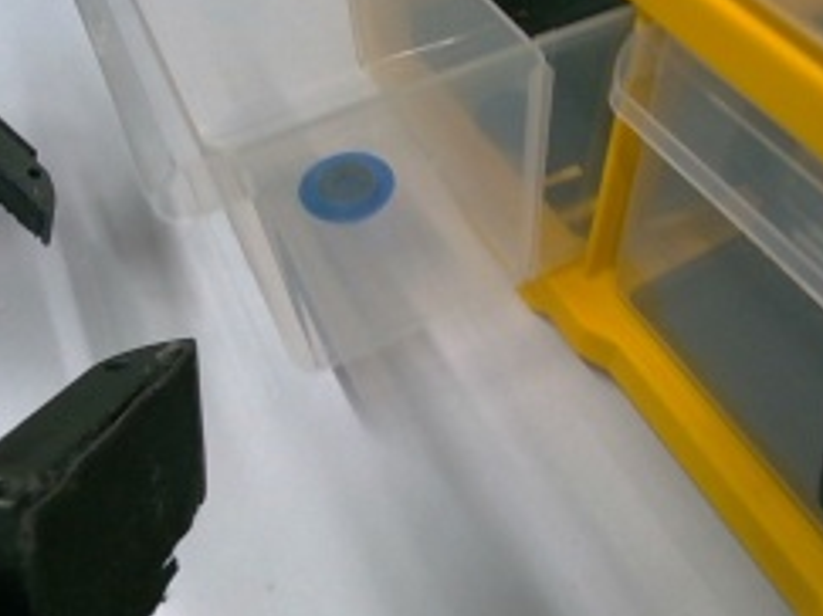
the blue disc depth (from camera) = 150 millimetres
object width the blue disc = 20 millimetres
